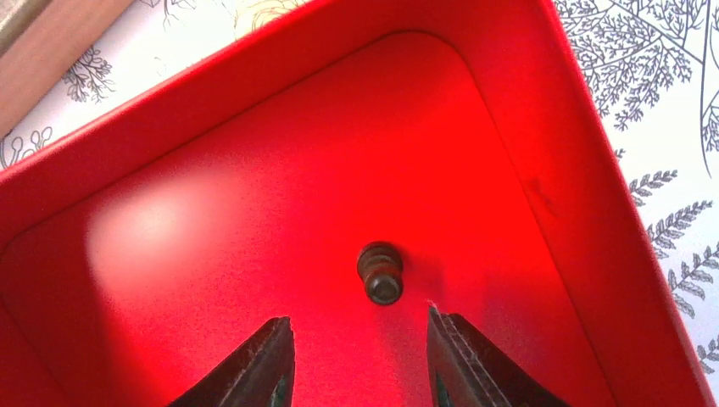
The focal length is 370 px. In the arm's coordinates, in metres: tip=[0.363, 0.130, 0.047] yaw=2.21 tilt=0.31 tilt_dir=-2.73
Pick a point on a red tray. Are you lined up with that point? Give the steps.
Red tray: at (387, 122)
Spot straight below the gripper: (362, 287)
Offset right in the image ≈ 0.009 m
Offset up in the image ≈ 0.058 m
Image right, in the arm's axes = (cos(yaw), sin(yaw)) = (cos(2.21), sin(2.21)) = (-0.597, 0.803)
Image up, in the arm's axes = (-sin(yaw), cos(yaw)) = (-0.803, -0.597)
Move = offset right · image right + offset up · image up = 0.009 · (-0.597, 0.803) + 0.058 · (-0.803, -0.597) = (-0.052, -0.027) m
Goal = tip + move = (0.363, 0.130) + (-0.052, -0.027) = (0.311, 0.103) m
Distance to move = √((-0.052)² + (-0.027)²) = 0.059 m
Lined up (within 0.02 m)? 0.059 ≥ 0.02, so no
